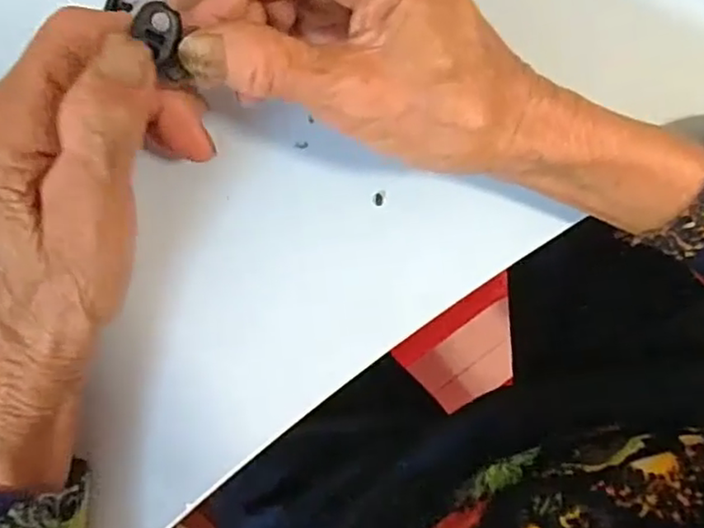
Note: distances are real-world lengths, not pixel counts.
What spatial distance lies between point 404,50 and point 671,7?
0.457ft

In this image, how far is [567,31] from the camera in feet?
0.85

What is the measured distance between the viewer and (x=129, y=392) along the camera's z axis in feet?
0.88

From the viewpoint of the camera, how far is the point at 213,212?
0.859 ft

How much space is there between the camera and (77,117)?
18.1cm

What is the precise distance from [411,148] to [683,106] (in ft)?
0.44

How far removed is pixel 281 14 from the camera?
0.22 m

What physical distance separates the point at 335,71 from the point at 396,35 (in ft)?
0.07

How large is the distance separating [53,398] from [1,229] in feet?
0.20

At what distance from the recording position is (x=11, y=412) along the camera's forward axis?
20.7 cm

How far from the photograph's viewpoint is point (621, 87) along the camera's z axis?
264 millimetres

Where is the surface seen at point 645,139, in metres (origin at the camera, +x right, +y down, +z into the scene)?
(0.098, -0.042, 0.214)

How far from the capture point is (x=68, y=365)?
0.682 ft

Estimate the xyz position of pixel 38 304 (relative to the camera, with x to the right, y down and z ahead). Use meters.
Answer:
(-0.096, 0.012, 0.195)

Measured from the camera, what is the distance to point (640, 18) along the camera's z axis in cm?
26.0

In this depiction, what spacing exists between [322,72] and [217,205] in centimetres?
8.9

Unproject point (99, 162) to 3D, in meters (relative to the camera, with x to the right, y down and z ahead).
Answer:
(-0.073, -0.030, 0.182)
